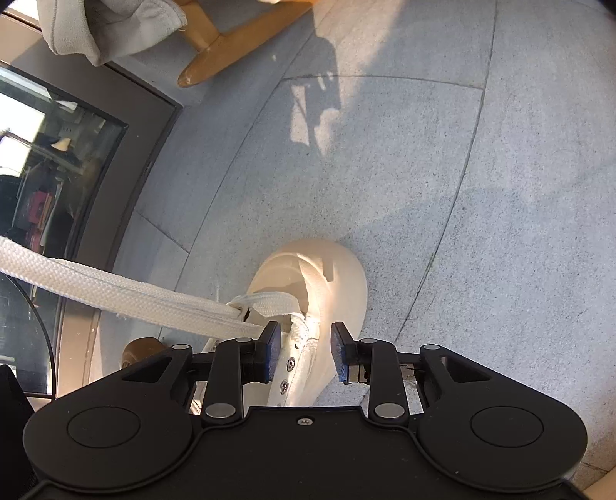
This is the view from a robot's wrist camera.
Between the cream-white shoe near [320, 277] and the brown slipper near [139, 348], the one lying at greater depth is the brown slipper.
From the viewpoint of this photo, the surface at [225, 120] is 43.5 centimeters away.
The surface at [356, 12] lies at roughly 34.6 centimeters from the camera.
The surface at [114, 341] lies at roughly 49.2 centimeters from the camera.
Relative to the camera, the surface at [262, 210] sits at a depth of 33.3 centimeters.
